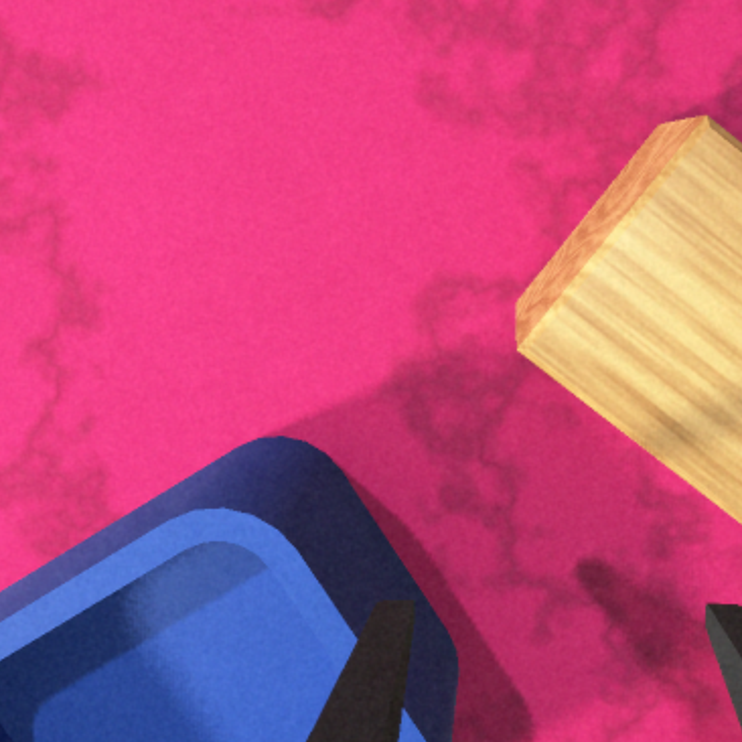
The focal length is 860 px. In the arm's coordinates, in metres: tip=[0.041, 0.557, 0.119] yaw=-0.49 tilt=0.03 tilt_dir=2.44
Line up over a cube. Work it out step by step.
Cube: pixel (716, 313)
Where the gripper would land: (543, 442)
Error right in the picture ~ 0.025 m
Error up in the picture ~ 0.038 m
Picture right, in the arm's axes = (cos(yaw), sin(yaw)) = (cos(-0.49), sin(-0.49)) = (0.882, -0.471)
Picture up, in the arm's axes = (-sin(yaw), cos(yaw)) = (0.471, 0.882)
Move = error right * picture right + error up * picture up = 0.025 * (0.882, -0.471) + 0.038 * (0.471, 0.882) = (0.040, 0.022) m
Goal = tip + move = (0.041, 0.557) + (0.040, 0.022) = (0.081, 0.579) m
Distance to move = sqrt(0.040**2 + 0.022**2) = 0.046 m
Lined up to begin with (within 0.02 m)? 0.046 >= 0.02, so no
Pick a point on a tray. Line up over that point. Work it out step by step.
Tray: pixel (177, 629)
Where the gripper would land: (543, 442)
Error right in the picture ~ -0.082 m
Error up in the picture ~ -0.045 m
Picture right, in the arm's axes = (cos(yaw), sin(yaw)) = (cos(-0.49), sin(-0.49)) = (0.882, -0.471)
Picture up, in the arm's axes = (-sin(yaw), cos(yaw)) = (0.471, 0.882)
Move = error right * picture right + error up * picture up = -0.082 * (0.882, -0.471) + (-0.045) * (0.471, 0.882) = (-0.094, -0.001) m
Goal = tip + move = (0.041, 0.557) + (-0.094, -0.001) = (-0.053, 0.556) m
Distance to move = sqrt((-0.094)**2 + (-0.001)**2) = 0.094 m
Lined up to begin with (within 0.02 m)? 0.094 >= 0.02, so no
